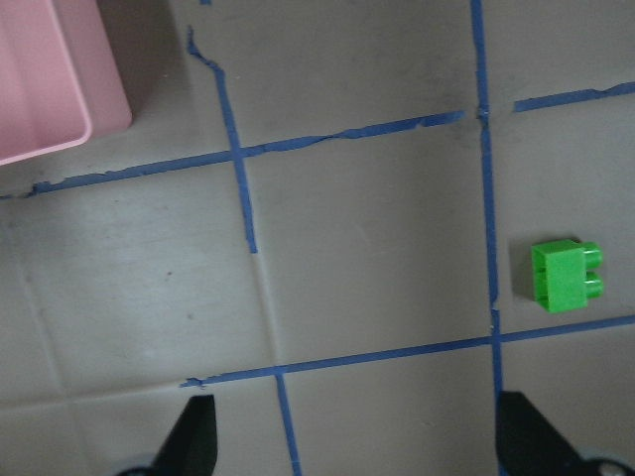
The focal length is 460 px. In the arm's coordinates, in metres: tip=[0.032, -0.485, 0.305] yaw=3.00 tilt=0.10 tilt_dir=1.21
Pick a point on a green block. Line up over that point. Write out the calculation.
Green block: at (566, 285)
Where the gripper would land: (338, 231)
Offset right in the picture ≈ 0.220 m
Offset up in the picture ≈ -0.053 m
Picture right, in the arm's axes = (cos(yaw), sin(yaw)) = (cos(3.00), sin(3.00)) = (-0.990, 0.141)
Picture up, in the arm's axes = (-sin(yaw), cos(yaw)) = (-0.141, -0.990)
Move = offset right × picture right + offset up × picture up = 0.220 × (-0.990, 0.141) + (-0.053) × (-0.141, -0.990) = (-0.210, 0.083) m
Target = tip + move = (0.032, -0.485) + (-0.210, 0.083) = (-0.178, -0.402) m
Distance to move = √((-0.210)² + 0.083²) = 0.226 m
Lined up before the move (within 0.02 m)? 0.226 ≥ 0.02, so no
